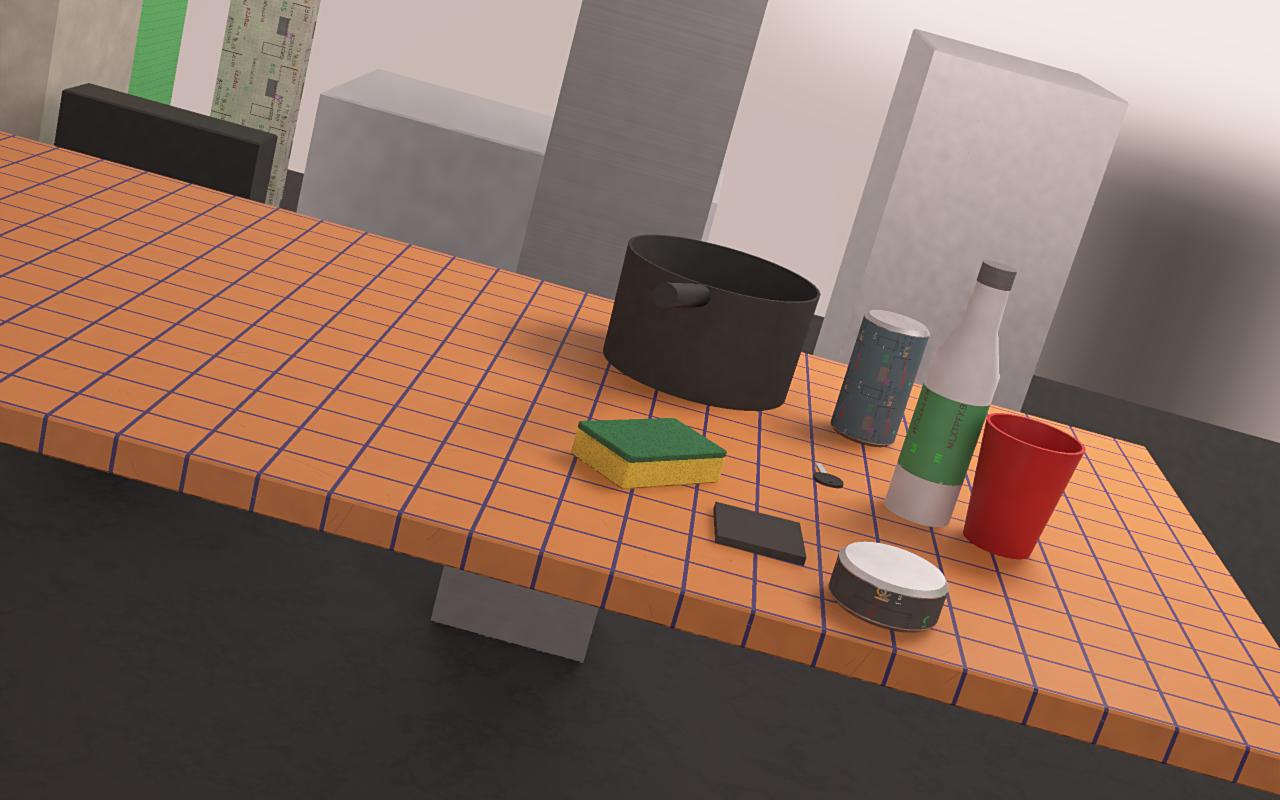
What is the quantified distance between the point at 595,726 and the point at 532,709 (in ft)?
0.362

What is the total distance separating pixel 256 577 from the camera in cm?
295.5

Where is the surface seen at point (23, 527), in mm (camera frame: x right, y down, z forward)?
(-1094, 226, 2905)

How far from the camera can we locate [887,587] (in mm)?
1179

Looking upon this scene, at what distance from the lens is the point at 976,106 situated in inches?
125.71

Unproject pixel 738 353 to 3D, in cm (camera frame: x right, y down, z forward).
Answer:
(9.4, -4.5, 157.0)

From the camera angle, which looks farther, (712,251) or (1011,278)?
(712,251)

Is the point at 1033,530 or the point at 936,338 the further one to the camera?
the point at 936,338

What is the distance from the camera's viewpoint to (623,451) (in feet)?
4.306

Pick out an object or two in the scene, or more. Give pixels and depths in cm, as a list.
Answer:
- cup (1018, 483): 137.1 cm
- tile (758, 533): 128.3 cm

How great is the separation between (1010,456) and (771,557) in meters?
0.245

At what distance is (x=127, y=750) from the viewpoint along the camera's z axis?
7.734ft

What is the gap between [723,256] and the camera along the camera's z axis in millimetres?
1736

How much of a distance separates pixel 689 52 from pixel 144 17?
199.9 centimetres

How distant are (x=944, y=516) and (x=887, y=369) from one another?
19.5 cm

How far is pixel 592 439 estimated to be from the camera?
52.78 inches

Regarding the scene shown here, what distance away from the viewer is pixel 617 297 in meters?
1.635

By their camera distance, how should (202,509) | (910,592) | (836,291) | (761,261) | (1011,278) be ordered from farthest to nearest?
(836,291)
(202,509)
(761,261)
(1011,278)
(910,592)
